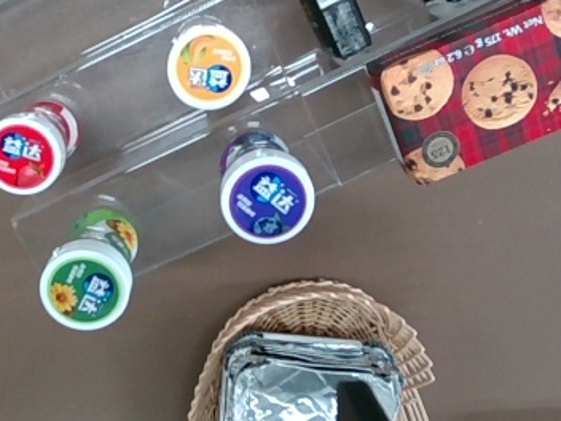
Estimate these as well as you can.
**Give me the depth of the surface at 187,249. (in metres)**
I'd say 0.535 m.

**Quick one: depth of the surface at 305,117, in metres?**
Roughly 0.556 m from the viewpoint.

**Checking: how far is the surface at 118,185 from my camera right now, in metres?**
Estimated at 0.547 m.

**Camera distance of the surface at 62,334, in metres?**
The surface at 62,334 sits about 0.619 m away.

**Work out how far the surface at 319,369 is from the camera's viewpoint. (in metres)**
0.586 m from the camera.

**what is distance of the surface at 424,48 to the camera
(in metres)**
About 0.422 m.

**Give the depth of the surface at 58,214 relative to the camera. (in metres)**
It's about 0.529 m away.

